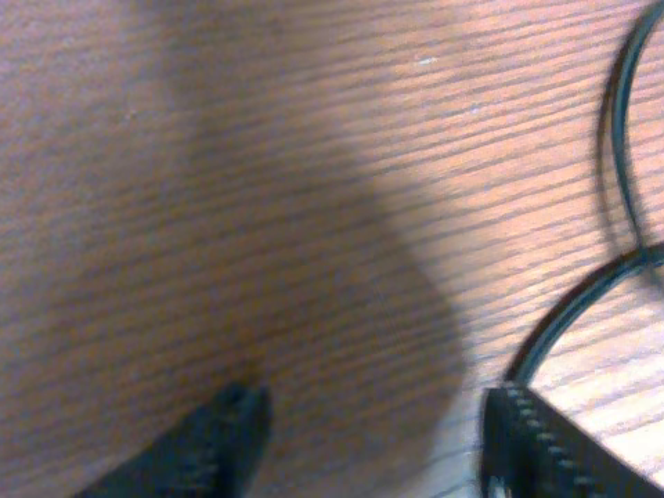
### What's the camera's distance to the spot at pixel x=509, y=390?
Options: 163 millimetres | 84 millimetres | 22 millimetres | 43 millimetres
84 millimetres

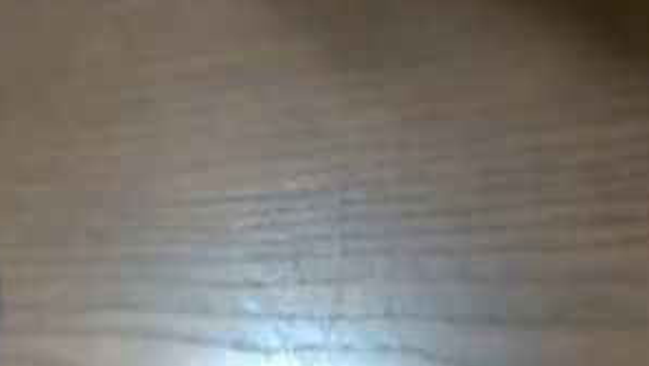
### What's the camera's distance to the spot at pixel x=450, y=222?
Options: 199 millimetres | 327 millimetres
199 millimetres

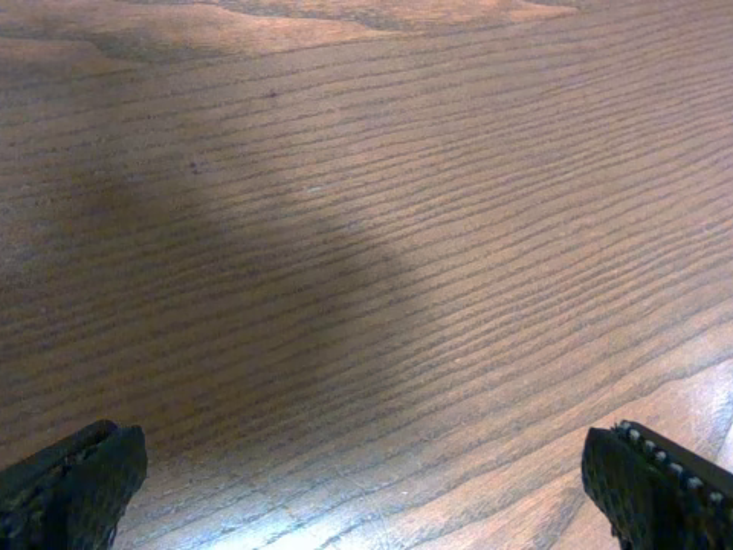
### What's the camera's distance to the spot at pixel x=45, y=220?
Options: 317 millimetres | 208 millimetres | 136 millimetres | 485 millimetres
136 millimetres

